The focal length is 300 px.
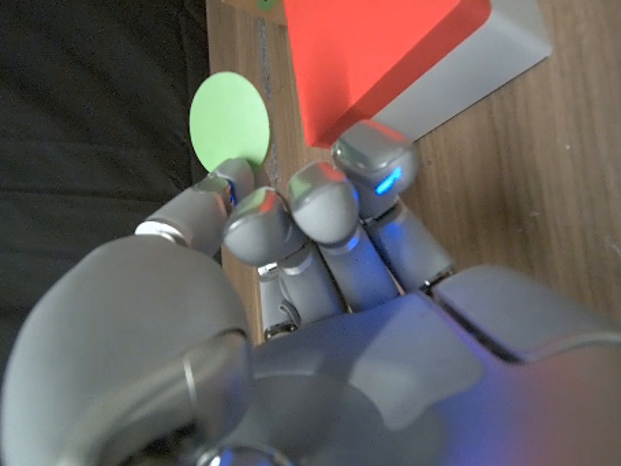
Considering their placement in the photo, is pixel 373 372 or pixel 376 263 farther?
pixel 376 263

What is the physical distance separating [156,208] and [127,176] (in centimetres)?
7.6

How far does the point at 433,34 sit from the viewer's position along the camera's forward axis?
0.140m

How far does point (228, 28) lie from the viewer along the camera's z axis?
56.8 cm

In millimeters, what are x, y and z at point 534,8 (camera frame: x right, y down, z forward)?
(114, -106, 168)

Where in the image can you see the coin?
(229, 118)

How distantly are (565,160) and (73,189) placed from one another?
2.206 feet

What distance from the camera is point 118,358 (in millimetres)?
43

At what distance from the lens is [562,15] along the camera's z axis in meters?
0.165

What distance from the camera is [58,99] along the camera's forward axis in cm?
53.1

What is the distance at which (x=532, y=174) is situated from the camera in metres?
0.176

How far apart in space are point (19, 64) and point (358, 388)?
75.6 centimetres

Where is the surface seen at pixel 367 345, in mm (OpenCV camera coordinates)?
(13, 23, 69)

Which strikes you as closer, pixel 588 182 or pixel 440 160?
pixel 588 182

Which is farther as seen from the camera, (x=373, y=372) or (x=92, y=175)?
(x=92, y=175)

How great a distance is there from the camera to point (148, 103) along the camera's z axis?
610 millimetres

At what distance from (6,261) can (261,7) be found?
548 millimetres

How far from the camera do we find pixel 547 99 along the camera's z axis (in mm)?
170
